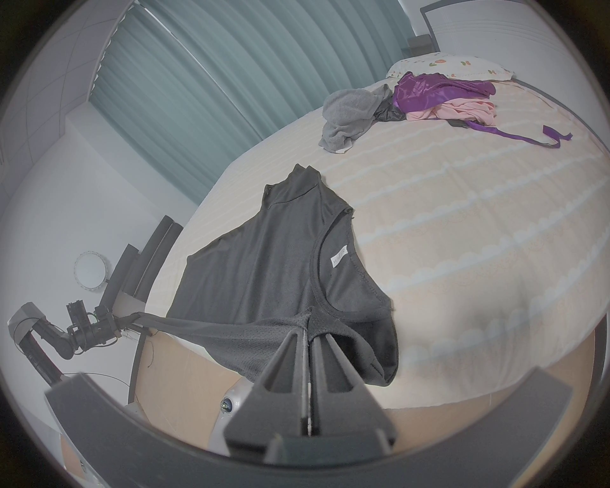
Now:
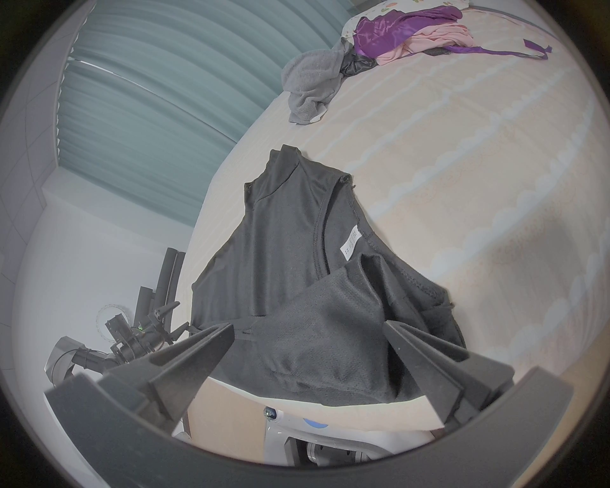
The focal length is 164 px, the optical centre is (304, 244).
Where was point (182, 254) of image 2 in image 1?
[178, 225]
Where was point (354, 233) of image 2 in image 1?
[343, 250]
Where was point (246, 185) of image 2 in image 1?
[267, 186]
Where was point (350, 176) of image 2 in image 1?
[352, 210]
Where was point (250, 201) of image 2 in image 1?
[267, 201]
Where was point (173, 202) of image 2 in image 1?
[184, 174]
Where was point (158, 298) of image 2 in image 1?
[141, 260]
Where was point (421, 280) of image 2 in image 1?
[377, 290]
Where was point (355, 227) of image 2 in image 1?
[345, 246]
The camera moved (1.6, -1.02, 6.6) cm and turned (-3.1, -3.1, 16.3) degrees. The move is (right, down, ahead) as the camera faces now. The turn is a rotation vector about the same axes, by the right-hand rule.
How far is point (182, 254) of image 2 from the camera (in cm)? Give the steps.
Match in image 1: (178, 225)
Lens distortion: too large to triangulate
Depth by eye ≈ 203.2 cm
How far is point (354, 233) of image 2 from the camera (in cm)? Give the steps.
Match in image 1: (343, 250)
Lens distortion: small
Corrected for the turn = (343, 250) rotated by (3.1, 3.1, -16.3) degrees = (351, 229)
Shift in y = 229 - 233 = -4 px, too small to triangulate
Depth by eye ≈ 15.9 cm
